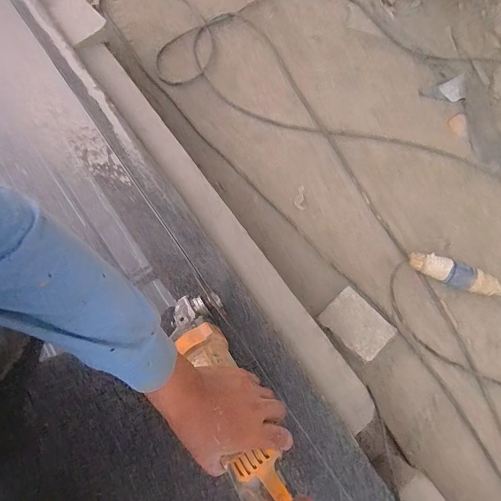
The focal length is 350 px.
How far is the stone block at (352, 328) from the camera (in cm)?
70.8
